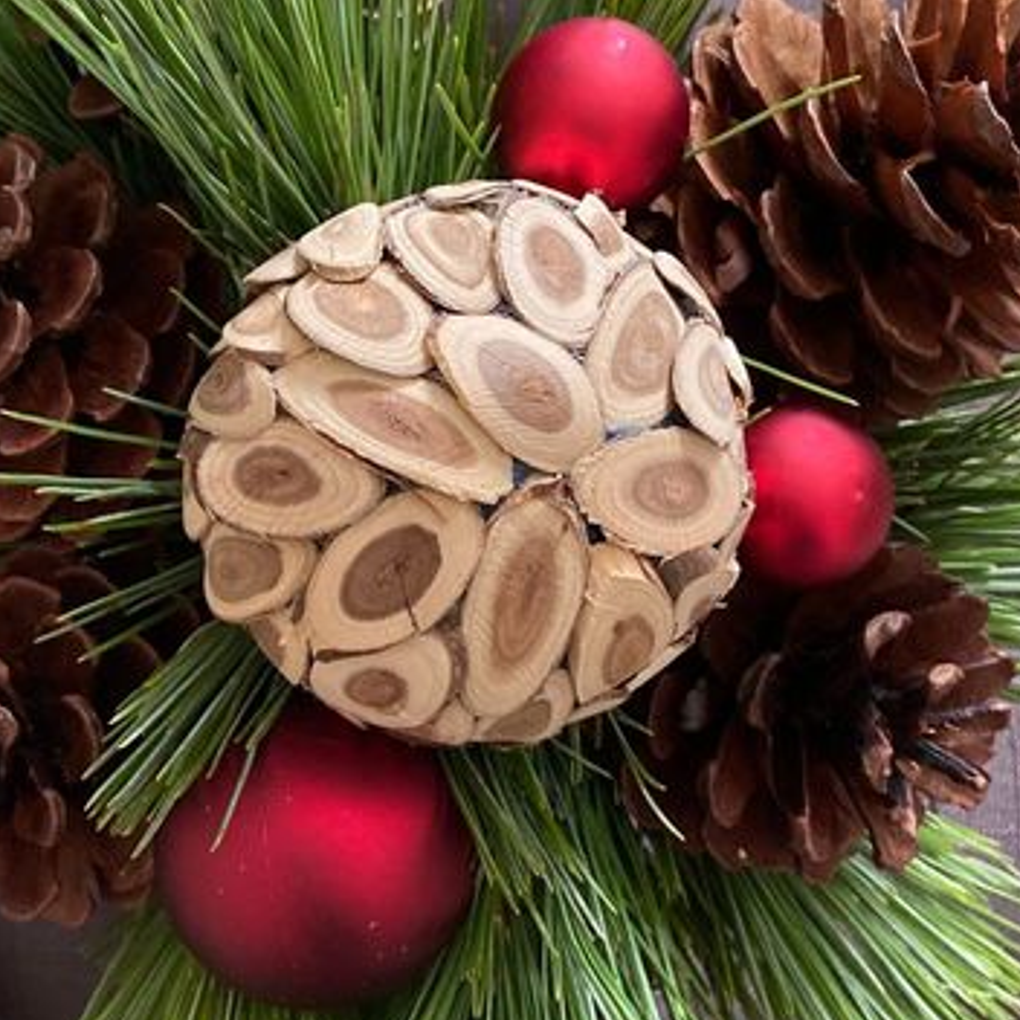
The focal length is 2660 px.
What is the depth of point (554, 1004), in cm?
50.8
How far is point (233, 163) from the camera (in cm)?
49.4
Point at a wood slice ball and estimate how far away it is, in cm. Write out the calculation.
Position in the image: (467, 465)
Edges: (207, 586), (728, 343)
Size in pixels = √((728 - 207)² + (586 - 343)²) = 575 px
Physical size ≈ 10.0 cm
Depth = focal length × physical size / size in pixels = 2660 × 10.0 / 575 = 46.3 cm
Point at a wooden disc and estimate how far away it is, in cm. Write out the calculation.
Position in the image: (398, 427)
Edges: (279, 369), (511, 482)
Size in pixels = √((511 - 279)² + (482 - 369)²) = 258 px
Physical size ≈ 4.4 cm
Depth = focal length × physical size / size in pixels = 2660 × 4.4 / 258 = 45.4 cm
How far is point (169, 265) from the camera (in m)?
0.504
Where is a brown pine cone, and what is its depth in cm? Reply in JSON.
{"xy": [914, 169], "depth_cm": 49.0}
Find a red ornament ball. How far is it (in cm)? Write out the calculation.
Position in the image: (317, 864)
Edges: (163, 902), (465, 830)
Size in pixels = √((465 - 163)² + (902 - 830)²) = 310 px
Physical size ≈ 5.7 cm
Depth = focal length × physical size / size in pixels = 2660 × 5.7 / 310 = 48.9 cm
